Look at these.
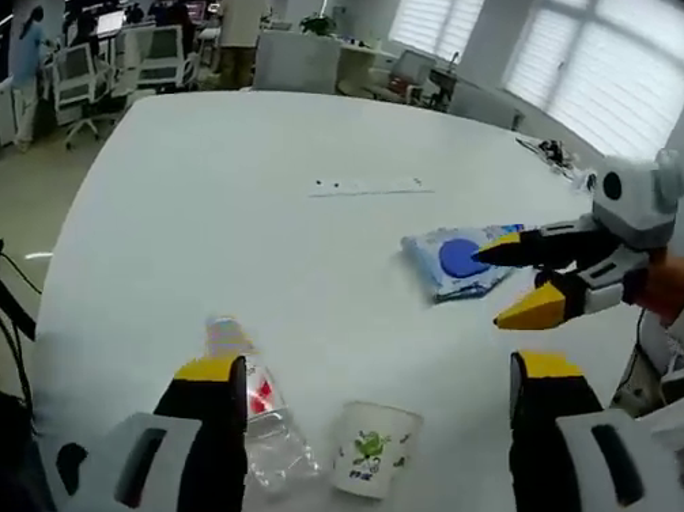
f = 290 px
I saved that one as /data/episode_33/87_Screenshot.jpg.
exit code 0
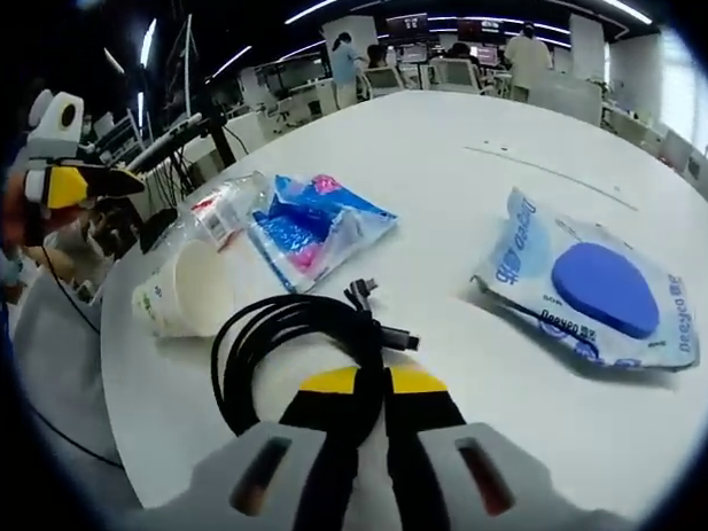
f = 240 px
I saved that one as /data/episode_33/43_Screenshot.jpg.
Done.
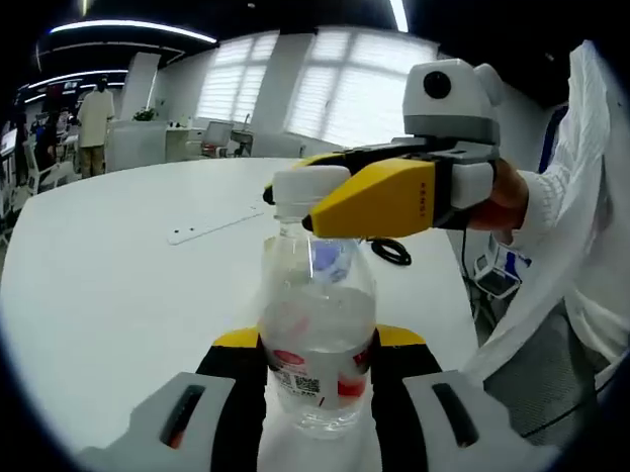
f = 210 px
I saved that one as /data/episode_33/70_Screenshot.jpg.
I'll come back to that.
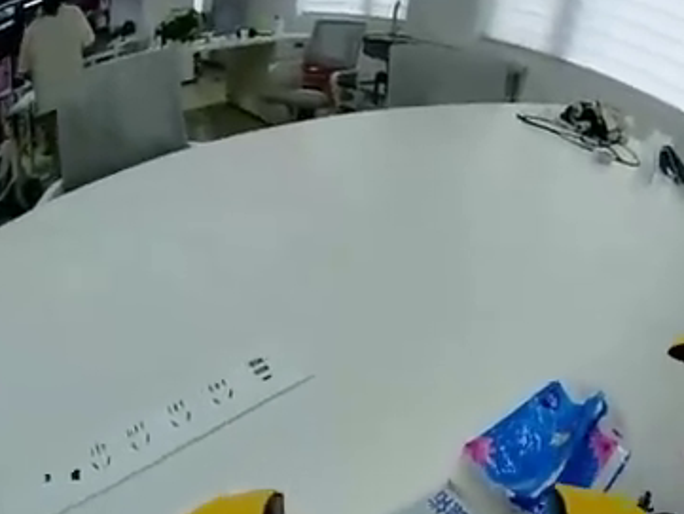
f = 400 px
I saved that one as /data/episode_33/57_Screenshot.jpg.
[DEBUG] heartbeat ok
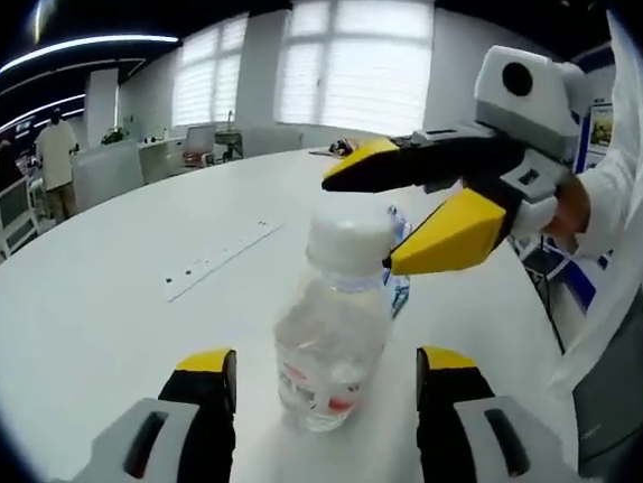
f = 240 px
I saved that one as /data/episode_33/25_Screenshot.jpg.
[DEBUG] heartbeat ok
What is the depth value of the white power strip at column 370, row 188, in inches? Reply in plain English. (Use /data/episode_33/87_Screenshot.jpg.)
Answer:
It's about 21.2 inches away.
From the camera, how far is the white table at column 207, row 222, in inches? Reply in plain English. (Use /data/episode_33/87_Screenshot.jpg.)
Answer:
That's 15.2 inches.
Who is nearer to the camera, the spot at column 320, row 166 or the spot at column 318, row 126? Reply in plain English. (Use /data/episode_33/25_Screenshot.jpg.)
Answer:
The spot at column 320, row 166, I think.
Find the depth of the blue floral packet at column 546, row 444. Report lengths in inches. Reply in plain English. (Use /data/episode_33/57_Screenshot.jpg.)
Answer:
About 10.2 inches from the camera.
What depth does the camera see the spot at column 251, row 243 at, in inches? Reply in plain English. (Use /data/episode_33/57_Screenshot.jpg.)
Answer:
The camera is 19.4 inches from the spot at column 251, row 243.
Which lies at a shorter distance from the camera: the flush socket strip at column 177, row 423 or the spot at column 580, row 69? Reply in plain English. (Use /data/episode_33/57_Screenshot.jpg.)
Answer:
Closer: the flush socket strip at column 177, row 423
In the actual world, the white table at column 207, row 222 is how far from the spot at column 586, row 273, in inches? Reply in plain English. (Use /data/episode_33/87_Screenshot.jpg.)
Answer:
Around 17.5 inches.
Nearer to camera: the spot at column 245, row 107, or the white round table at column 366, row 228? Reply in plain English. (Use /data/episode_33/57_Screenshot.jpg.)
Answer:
The white round table at column 366, row 228 is nearer the lens.
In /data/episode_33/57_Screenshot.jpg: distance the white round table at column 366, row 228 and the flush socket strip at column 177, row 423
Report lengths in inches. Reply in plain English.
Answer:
Close to 13.2 inches.
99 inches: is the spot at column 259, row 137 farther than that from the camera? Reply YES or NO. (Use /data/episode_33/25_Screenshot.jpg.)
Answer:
NO
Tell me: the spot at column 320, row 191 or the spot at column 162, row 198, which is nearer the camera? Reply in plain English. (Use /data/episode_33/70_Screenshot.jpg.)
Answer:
The spot at column 320, row 191, by the look of it.
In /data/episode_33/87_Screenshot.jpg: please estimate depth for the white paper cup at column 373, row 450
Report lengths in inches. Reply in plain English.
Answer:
The white paper cup at column 373, row 450 sits about 7.2 inches away.
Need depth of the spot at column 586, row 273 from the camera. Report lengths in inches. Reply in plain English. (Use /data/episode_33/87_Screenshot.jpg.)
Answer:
Somewhere near 5.9 inches.
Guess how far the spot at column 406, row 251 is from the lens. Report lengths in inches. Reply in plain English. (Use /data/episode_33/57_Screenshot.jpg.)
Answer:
It's about 19.1 inches away.
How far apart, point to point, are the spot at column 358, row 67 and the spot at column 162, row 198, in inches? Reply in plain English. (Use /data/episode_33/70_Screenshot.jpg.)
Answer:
~107.4 inches
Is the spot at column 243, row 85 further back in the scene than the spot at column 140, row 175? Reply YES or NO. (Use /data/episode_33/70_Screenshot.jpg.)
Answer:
YES
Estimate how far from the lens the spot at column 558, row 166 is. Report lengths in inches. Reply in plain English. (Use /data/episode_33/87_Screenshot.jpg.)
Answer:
43.7 inches, roughly.
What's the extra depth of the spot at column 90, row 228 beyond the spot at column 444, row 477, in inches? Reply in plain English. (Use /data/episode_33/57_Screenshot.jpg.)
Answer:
It's 10.9 inches farther away.
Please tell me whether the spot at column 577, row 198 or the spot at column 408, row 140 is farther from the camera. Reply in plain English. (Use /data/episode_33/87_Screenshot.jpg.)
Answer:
It would be the spot at column 577, row 198.
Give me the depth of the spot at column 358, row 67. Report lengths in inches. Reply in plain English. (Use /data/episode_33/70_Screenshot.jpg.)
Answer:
79.5 inches or so.
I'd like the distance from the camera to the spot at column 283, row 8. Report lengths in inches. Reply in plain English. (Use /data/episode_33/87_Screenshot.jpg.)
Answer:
About 153.6 inches.
